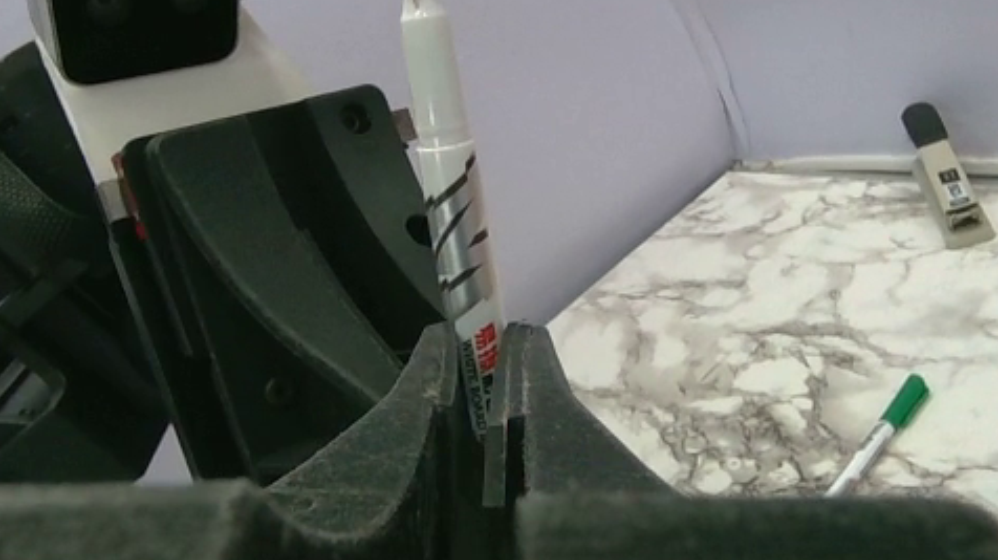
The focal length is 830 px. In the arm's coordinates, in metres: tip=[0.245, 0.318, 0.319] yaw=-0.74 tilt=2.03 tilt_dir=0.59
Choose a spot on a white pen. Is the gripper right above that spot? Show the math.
White pen: pixel (449, 173)
Where the gripper would land: (488, 340)
Offset right in the picture ≈ 0.008 m, ignoring height (the point only appears left of the landing spot because of the viewpoint)
Offset up in the picture ≈ 0.002 m
Picture right, in the arm's axes = (cos(yaw), sin(yaw)) = (cos(-0.74), sin(-0.74)) = (0.738, -0.674)
Picture up, in the arm's axes = (-sin(yaw), cos(yaw)) = (0.674, 0.738)
Move = offset right * picture right + offset up * picture up = 0.008 * (0.738, -0.674) + 0.002 * (0.674, 0.738) = (0.007, -0.004) m
New position = tip + move = (0.245, 0.318) + (0.007, -0.004) = (0.252, 0.314) m
Distance to move = sqrt(0.007^2 + (-0.004)^2) = 0.008 m
Lined up (within 0.02 m)? 0.008 < 0.02, so yes
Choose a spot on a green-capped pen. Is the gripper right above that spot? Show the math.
Green-capped pen: pixel (910, 397)
Where the gripper would land: (488, 340)
Offset right in the picture ≈ 0.134 m
Offset up in the picture ≈ 0.288 m, ignoring height (the point only appears below the landing spot because of the viewpoint)
Picture right, in the arm's axes = (cos(yaw), sin(yaw)) = (cos(-0.74), sin(-0.74)) = (0.738, -0.674)
Picture up, in the arm's axes = (-sin(yaw), cos(yaw)) = (0.674, 0.738)
Move = offset right * picture right + offset up * picture up = 0.134 * (0.738, -0.674) + 0.288 * (0.674, 0.738) = (0.293, 0.122) m
New position = tip + move = (0.245, 0.318) + (0.293, 0.122) = (0.538, 0.440) m
Distance to move = sqrt(0.293^2 + 0.122^2) = 0.317 m
Lined up (within 0.02 m)? 0.317 >= 0.02, so no
